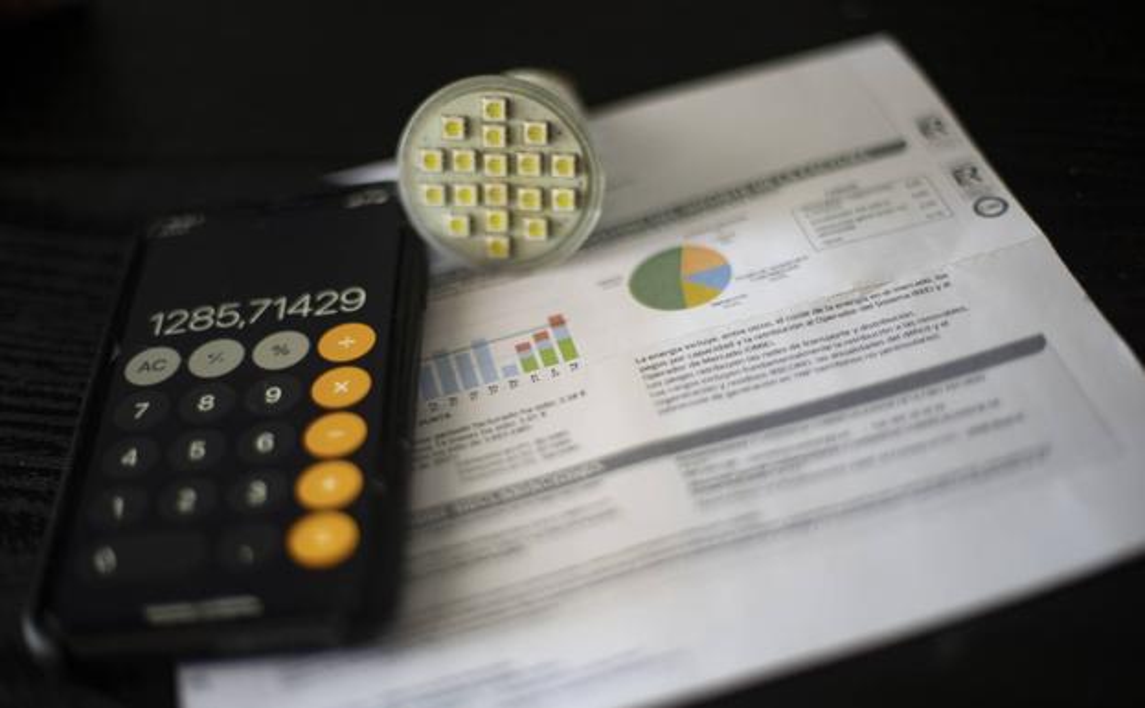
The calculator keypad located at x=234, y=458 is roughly 6.3 centimetres across.
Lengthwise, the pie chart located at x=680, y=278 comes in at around 2.8 centimetres.
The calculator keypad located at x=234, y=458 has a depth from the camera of 43.1 centimetres.
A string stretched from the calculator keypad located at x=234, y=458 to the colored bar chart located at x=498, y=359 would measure 7.6 centimetres.
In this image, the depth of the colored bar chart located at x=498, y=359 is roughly 46.8 centimetres.
